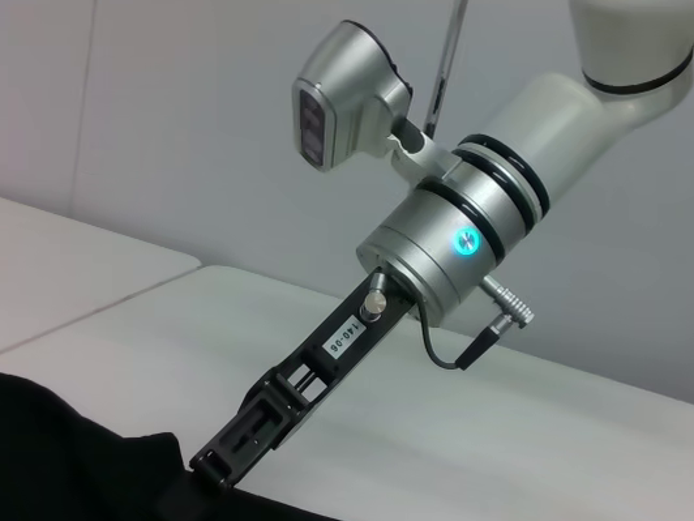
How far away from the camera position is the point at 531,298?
819 mm

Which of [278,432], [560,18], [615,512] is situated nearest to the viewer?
[278,432]

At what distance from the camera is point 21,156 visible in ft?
3.038

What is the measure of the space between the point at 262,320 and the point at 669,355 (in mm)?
405

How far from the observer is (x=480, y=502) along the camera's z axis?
1.638 feet

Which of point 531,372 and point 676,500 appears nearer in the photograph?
point 676,500

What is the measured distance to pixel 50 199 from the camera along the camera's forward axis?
930 millimetres

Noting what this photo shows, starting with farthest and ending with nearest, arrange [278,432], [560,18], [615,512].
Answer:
[560,18] > [615,512] > [278,432]

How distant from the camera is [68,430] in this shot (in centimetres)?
45.2

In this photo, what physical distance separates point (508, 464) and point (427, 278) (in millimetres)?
238

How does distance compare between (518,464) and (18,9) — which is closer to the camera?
(518,464)

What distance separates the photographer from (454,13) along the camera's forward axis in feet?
2.513

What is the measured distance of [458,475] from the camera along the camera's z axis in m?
0.526

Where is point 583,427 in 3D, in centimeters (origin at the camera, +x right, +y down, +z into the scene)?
(19.3, 13.7, 65.4)

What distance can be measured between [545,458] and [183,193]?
19.54 inches

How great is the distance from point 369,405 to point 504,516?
0.147 m

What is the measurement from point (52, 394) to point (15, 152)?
0.536 m

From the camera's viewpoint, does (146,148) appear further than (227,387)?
Yes

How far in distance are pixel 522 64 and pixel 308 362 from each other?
490 millimetres

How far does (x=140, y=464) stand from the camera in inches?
17.09

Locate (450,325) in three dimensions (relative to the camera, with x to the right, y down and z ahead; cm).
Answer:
(10.9, 6.9, 83.4)

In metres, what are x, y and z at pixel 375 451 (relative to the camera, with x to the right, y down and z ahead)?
(0.019, 0.129, 0.533)

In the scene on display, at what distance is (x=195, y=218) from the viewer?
88.6cm
